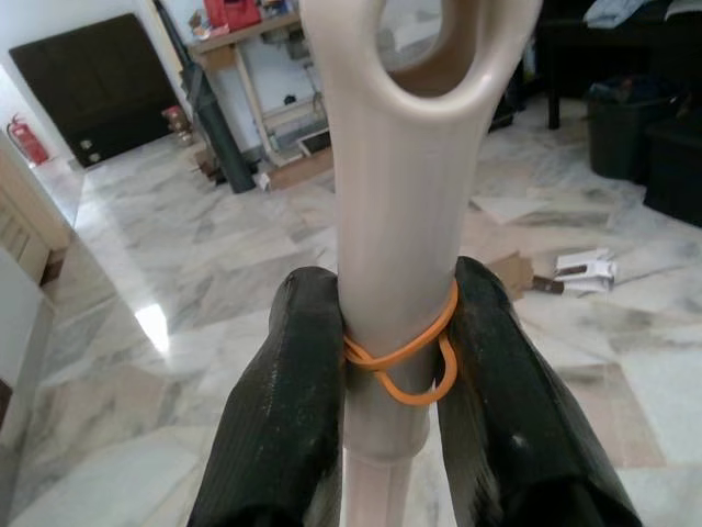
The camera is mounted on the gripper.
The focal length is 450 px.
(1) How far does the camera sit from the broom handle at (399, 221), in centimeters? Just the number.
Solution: 6.5
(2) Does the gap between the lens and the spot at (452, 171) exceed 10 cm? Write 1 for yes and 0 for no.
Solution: 0
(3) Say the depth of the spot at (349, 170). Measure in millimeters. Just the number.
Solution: 65
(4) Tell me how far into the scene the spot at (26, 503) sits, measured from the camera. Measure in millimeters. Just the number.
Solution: 1027
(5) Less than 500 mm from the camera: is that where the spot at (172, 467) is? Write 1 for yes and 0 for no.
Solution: 0
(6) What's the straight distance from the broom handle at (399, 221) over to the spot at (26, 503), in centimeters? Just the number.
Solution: 134.2
